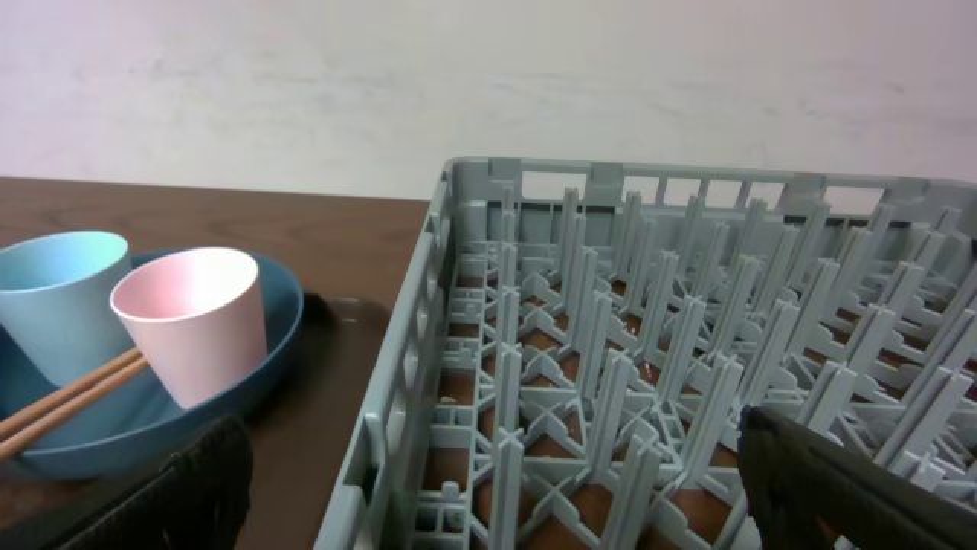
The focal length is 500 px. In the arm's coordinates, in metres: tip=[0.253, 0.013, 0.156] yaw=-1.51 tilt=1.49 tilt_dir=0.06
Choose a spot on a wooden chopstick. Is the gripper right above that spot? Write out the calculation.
Wooden chopstick: at (58, 405)
Where the gripper would land: below the picture
Gap right in the picture ≈ -0.219 m
Gap up in the picture ≈ 0.121 m
Picture right, in the arm's axes = (cos(yaw), sin(yaw)) = (cos(-1.51), sin(-1.51)) = (0.061, -0.998)
Picture up, in the arm's axes = (-sin(yaw), cos(yaw)) = (0.998, 0.061)
Move = gap right · picture right + gap up · picture up = -0.219 · (0.061, -0.998) + 0.121 · (0.998, 0.061) = (0.107, 0.226) m
Target = tip + move = (0.253, 0.013) + (0.107, 0.226) = (0.360, 0.239) m
Distance to move = √(0.107² + 0.226²) = 0.250 m
Lined up (within 0.02 m)? 0.250 ≥ 0.02, so no
